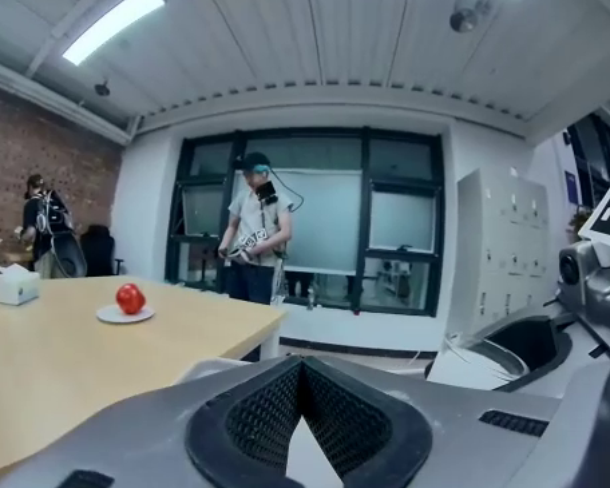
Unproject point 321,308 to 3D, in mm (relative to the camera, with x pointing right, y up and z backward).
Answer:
(175, -661, -2018)

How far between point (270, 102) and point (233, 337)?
247.6cm

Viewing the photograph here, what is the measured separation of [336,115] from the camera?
2.105m

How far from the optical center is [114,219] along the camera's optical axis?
237.1cm

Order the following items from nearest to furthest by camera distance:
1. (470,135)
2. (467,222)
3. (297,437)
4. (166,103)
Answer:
(297,437) → (467,222) → (470,135) → (166,103)

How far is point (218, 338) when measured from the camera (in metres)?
0.391

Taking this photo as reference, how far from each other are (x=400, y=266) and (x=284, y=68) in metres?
2.479

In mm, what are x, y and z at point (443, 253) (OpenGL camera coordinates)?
(1513, -88, -1983)

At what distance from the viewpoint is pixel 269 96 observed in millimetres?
2059

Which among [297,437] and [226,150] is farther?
[226,150]

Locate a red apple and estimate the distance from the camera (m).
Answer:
(130, 297), 0.392 m

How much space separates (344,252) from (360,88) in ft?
6.034

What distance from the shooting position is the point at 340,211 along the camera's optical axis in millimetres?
2281

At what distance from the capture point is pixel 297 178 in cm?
239.3

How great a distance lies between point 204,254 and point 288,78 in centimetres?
240.0

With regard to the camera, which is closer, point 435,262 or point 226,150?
point 435,262

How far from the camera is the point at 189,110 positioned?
2.219m

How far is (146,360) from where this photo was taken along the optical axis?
0.249m
